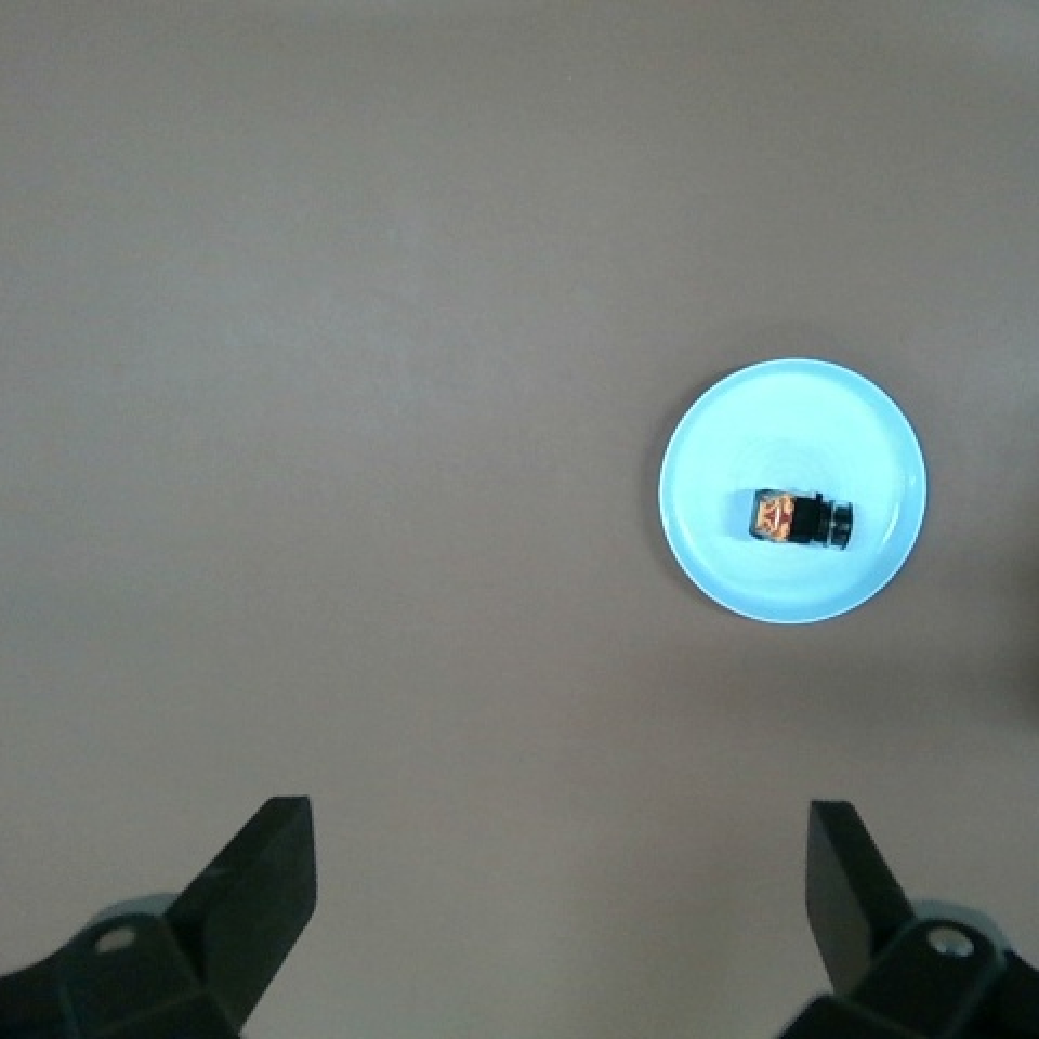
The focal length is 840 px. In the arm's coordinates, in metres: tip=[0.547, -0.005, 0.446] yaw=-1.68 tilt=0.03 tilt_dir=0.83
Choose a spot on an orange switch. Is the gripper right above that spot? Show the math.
Orange switch: at (793, 518)
Going straight down, the gripper lands at: (617, 571)
Offset right in the picture ≈ 0.123 m
Offset up in the picture ≈ 0.039 m
Picture right, in the arm's axes = (cos(yaw), sin(yaw)) = (cos(-1.68), sin(-1.68)) = (-0.109, -0.994)
Picture up, in the arm's axes = (-sin(yaw), cos(yaw)) = (0.994, -0.109)
Move = offset right × picture right + offset up × picture up = 0.123 × (-0.109, -0.994) + 0.039 × (0.994, -0.109) = (0.025, -0.127) m
Goal = tip + move = (0.547, -0.005) + (0.025, -0.127) = (0.572, -0.132) m
Distance to move = √(0.025² + (-0.127)²) = 0.129 m
Lined up (within 0.02 m)? 0.129 ≥ 0.02, so no
